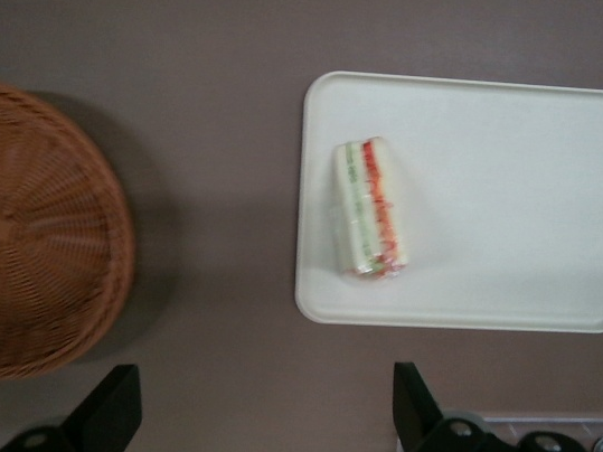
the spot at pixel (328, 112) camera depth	44.3 cm
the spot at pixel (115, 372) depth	13.6 cm
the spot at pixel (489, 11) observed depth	41.9 cm
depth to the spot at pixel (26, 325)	48.5 cm
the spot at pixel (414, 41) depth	42.7 cm
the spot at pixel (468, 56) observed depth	42.9 cm
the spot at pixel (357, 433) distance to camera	52.5 cm
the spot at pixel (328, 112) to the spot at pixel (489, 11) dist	18.8 cm
